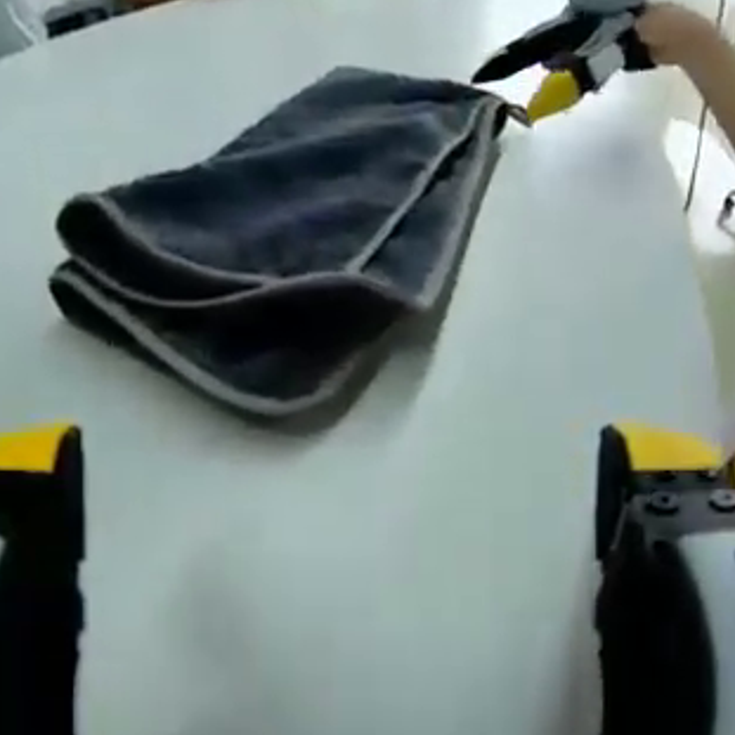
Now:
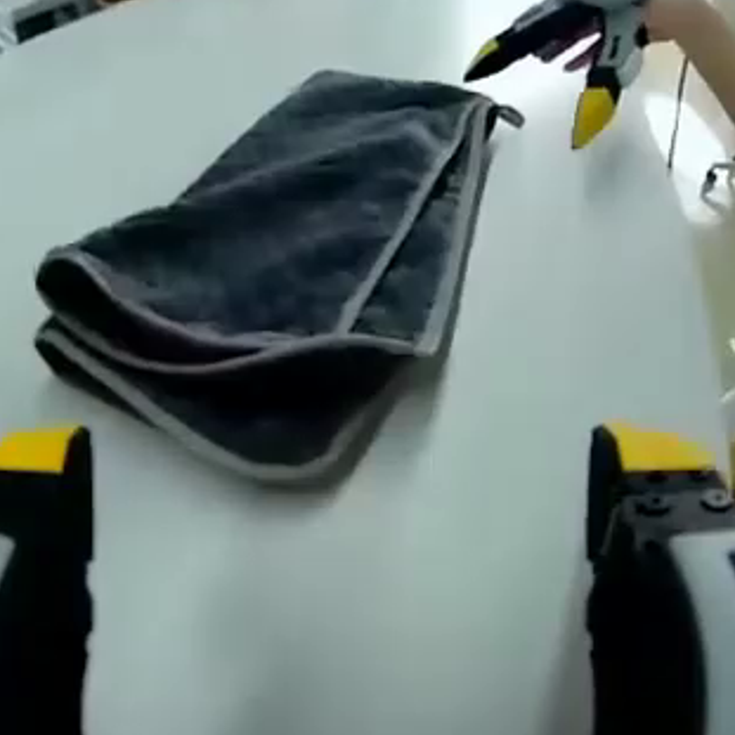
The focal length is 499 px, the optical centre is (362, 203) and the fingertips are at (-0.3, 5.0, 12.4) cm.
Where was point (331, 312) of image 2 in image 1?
[334, 267]
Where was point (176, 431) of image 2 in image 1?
[175, 363]
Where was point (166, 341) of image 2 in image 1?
[174, 276]
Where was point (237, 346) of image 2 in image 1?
[240, 281]
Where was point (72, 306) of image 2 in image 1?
[87, 247]
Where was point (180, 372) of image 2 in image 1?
[185, 306]
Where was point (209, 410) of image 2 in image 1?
[209, 344]
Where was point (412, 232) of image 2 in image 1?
[416, 206]
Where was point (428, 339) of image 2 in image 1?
[426, 294]
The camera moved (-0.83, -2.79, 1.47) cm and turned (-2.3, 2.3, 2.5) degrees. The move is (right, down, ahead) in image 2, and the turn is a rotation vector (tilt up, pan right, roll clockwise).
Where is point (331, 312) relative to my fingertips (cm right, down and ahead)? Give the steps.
In image 1: (334, 267)
Lens distortion: small
Without the rotation = (334, 267) rotated by (2.3, -2.3, -2.5) degrees = (316, 248)
Disparity in y = 248 - 312 = -64 px
Pixels from centre = 248 - 203 = 45 px
Depth = (focal length · move down - pixels from centre · move ahead) / disparity = (499 · (-2.79) - 45 · 1.47) / (-64) = (-1392.21 - 66.15) / (-64) = -1458.36 / (-64) = 22.8 cm
Right of the camera = (x - centre x) · depth / focal length = (331 - 362) · 22.8 / 499 = -1.4 cm
Down from the camera = (y - centre y) · depth / focal length = (312 - 203) · 22.8 / 499 = 5.0 cm
From the fingertips = (right, down, depth) - fingertips = (-1.4, 5.0, 22.8) - (-0.3, 5.0, 12.4) = (-1.1, 0.0, 10.4) cm
Would closing now pinch that exact spot? no
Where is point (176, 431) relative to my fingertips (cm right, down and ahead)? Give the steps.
In image 1: (175, 363)
Lens distortion: too large to triangulate
Depth ≈ 17.4 cm
Right of the camera ≈ -7.4 cm
Down from the camera ≈ 9.1 cm
From the fingertips = (right, down, depth) - fingertips = (-7.4, 9.1, 17.4) - (-0.3, 5.0, 12.4) = (-7.1, 4.1, 5.0) cm
Would closing now pinch that exact spot? no
